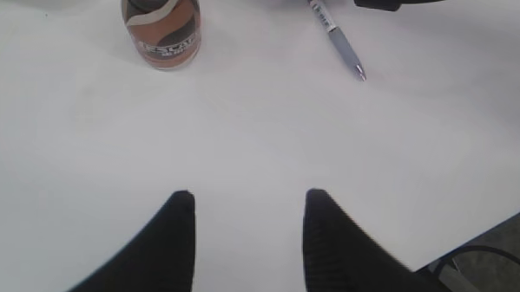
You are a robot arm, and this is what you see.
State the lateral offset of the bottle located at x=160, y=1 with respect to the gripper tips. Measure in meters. It comes to 0.056 m to the left.
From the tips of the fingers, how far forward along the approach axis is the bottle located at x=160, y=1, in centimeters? 17.7 cm from the fingertips.
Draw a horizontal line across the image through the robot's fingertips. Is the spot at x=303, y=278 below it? Yes.
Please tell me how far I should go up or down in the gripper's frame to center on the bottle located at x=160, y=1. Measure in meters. You'd move 0.039 m up.
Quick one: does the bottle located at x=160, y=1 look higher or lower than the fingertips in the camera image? In the camera image, the bottle located at x=160, y=1 appears higher than the fingertips.
